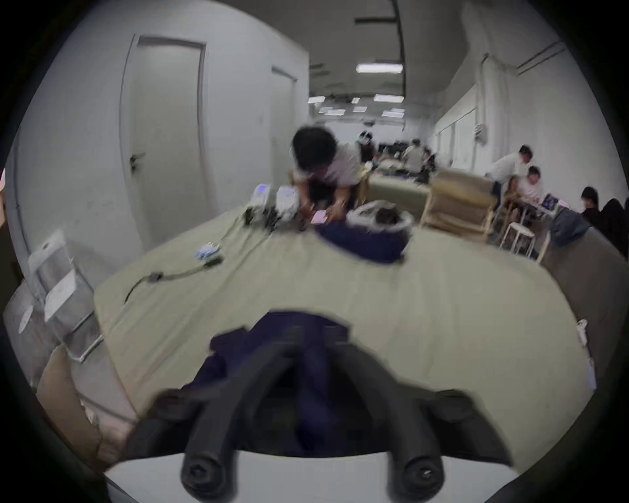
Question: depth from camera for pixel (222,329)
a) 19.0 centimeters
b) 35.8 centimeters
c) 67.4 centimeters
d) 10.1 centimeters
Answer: b)

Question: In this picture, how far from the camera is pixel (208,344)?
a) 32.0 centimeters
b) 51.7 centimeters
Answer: a)

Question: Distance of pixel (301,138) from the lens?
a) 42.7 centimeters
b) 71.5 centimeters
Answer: b)

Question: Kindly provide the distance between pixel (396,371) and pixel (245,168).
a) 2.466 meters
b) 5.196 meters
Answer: a)

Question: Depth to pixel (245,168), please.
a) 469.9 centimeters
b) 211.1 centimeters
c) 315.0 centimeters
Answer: b)

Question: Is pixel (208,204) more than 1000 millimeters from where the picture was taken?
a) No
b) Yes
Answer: b)

